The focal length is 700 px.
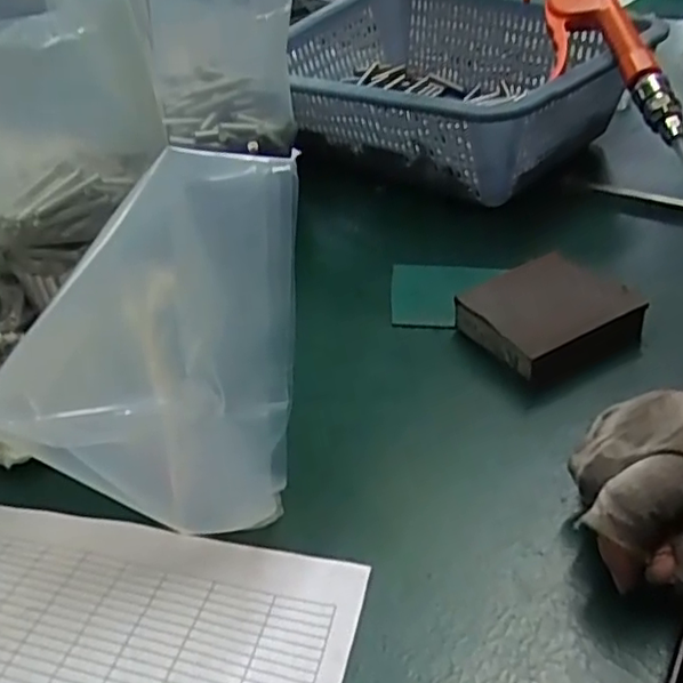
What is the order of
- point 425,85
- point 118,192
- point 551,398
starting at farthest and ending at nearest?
point 425,85 > point 118,192 > point 551,398

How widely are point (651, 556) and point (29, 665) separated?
0.24 meters

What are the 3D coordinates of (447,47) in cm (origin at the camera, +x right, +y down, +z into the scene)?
(10.9, -30.3, 71.5)

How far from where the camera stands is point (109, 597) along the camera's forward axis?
0.30 metres

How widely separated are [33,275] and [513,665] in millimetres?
371

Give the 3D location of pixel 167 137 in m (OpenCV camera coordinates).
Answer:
(-0.133, -0.156, 0.530)

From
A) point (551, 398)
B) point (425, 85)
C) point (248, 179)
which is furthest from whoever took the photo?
point (425, 85)

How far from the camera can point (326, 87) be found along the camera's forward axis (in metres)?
0.54

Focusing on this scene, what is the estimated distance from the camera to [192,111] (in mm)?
546

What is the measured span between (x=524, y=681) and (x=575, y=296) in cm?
21.0

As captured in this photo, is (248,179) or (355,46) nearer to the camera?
(248,179)

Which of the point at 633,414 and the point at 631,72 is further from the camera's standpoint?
the point at 631,72

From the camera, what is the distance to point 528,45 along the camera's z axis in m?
0.68

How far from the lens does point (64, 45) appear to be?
1.214 ft

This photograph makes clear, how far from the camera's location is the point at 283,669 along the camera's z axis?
0.28 meters

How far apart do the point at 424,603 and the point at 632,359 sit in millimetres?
193

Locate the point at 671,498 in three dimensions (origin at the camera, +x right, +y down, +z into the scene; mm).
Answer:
(119, 56, 256)

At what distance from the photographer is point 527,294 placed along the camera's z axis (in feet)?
1.32

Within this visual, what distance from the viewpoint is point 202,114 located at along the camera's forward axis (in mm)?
545

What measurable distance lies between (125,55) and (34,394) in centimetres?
25.7

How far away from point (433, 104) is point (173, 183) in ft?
0.91

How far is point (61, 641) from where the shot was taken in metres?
0.29

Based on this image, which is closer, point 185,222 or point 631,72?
point 185,222
